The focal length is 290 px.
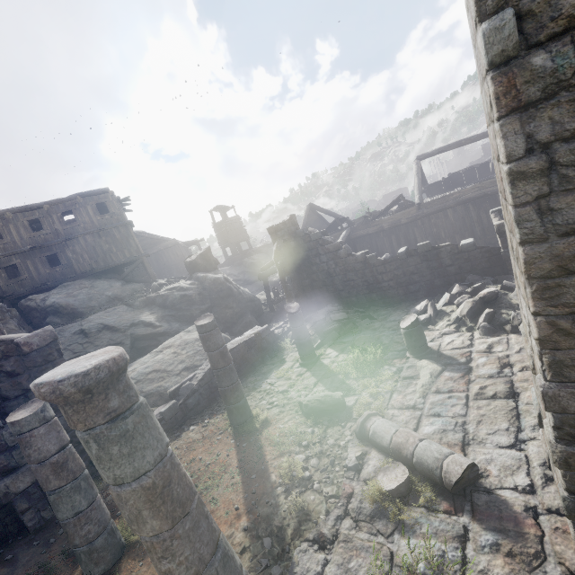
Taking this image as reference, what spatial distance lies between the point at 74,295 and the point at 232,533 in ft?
66.7

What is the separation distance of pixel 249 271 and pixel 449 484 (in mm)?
35192

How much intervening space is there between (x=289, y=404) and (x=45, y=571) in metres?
5.57

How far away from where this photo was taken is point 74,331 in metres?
15.4

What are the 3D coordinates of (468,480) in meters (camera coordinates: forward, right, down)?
(4.28, 2.69, 2.87)

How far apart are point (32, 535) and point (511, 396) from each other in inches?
383

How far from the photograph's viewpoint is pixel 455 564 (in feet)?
11.3

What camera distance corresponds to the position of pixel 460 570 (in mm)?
3424

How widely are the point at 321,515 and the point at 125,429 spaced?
4.07m

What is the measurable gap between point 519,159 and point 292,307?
27.5 ft

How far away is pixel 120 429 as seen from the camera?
7.01 ft

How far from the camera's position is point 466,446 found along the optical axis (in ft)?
16.2

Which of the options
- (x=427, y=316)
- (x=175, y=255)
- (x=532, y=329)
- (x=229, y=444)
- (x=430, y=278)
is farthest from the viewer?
(x=175, y=255)

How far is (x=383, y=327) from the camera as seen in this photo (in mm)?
11375

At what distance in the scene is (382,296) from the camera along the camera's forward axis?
45.4 feet

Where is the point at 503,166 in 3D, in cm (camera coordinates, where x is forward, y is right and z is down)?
(250, 188, -105)

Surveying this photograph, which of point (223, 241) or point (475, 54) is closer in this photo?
point (475, 54)

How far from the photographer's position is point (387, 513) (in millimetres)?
4359

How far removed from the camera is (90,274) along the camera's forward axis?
2203 cm

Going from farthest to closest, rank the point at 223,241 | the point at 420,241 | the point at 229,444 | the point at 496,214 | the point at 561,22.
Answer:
1. the point at 223,241
2. the point at 420,241
3. the point at 496,214
4. the point at 229,444
5. the point at 561,22

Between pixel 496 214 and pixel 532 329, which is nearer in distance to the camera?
pixel 532 329

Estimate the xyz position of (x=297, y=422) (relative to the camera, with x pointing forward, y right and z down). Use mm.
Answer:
(7258, 261, 3413)
